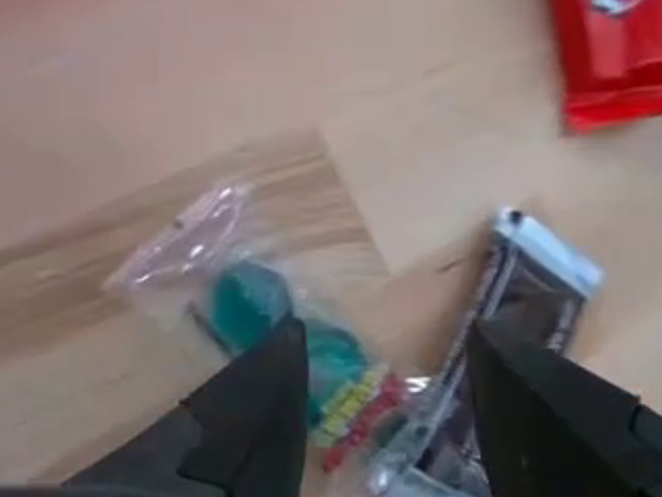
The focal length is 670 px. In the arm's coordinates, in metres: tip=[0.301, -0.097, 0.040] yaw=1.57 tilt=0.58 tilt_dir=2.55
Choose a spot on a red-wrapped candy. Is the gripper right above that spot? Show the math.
Red-wrapped candy: at (627, 77)
Spot straight below the gripper: (304, 338)
Gap right in the picture ≈ 0.088 m
Gap up in the picture ≈ 0.069 m
Picture right, in the arm's axes = (cos(yaw), sin(yaw)) = (cos(1.57), sin(1.57)) = (0.001, 1.000)
Picture up, in the arm's axes = (-sin(yaw), cos(yaw)) = (-1.000, 0.001)
Move = gap right × picture right + gap up × picture up = 0.088 × (0.001, 1.000) + 0.069 × (-1.000, 0.001) = (-0.069, 0.088) m
Target = tip + move = (0.301, -0.097) + (-0.069, 0.088) = (0.232, -0.009) m
Distance to move = √((-0.069)² + 0.088²) = 0.112 m
Lined up (within 0.02 m)? 0.112 ≥ 0.02, so no
